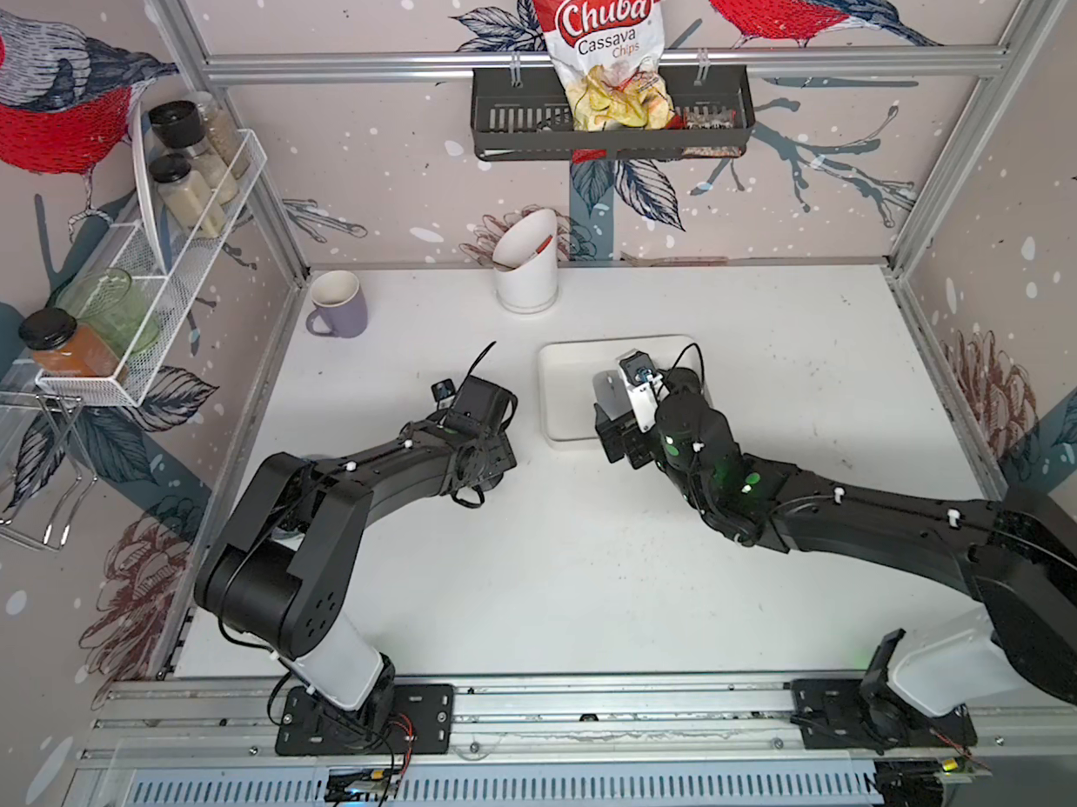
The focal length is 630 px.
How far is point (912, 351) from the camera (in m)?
1.100
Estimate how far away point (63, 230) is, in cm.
72.8
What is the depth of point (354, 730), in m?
0.672
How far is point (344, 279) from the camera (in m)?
1.075
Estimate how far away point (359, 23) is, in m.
0.918
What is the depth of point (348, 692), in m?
0.609
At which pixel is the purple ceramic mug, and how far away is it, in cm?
(339, 305), 103.6 cm
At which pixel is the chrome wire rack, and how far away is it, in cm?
(64, 540), 62.0 cm
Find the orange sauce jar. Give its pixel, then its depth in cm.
(58, 342), 59.5 cm
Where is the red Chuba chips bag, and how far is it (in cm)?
(601, 21), 80.9 cm
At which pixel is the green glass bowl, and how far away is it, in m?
(103, 299), 0.715 m
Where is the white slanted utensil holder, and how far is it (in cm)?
(526, 261), 105.9 cm
